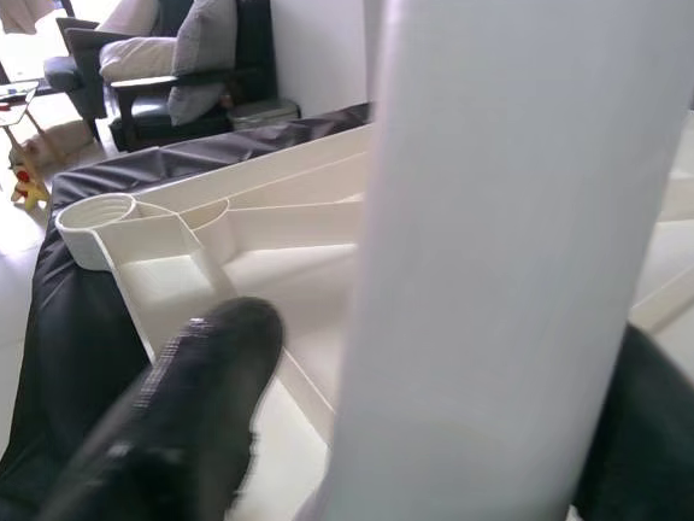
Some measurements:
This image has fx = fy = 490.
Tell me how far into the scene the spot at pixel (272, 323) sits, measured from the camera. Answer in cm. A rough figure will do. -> Roughly 10 cm.
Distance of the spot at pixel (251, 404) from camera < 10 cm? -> Yes.
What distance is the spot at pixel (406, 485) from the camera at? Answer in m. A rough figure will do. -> Its depth is about 0.06 m.
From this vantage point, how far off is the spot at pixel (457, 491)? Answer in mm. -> 61 mm from the camera.
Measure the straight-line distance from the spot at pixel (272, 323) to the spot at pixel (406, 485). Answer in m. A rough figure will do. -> Around 0.04 m.
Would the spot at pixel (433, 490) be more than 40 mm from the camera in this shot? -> Yes.
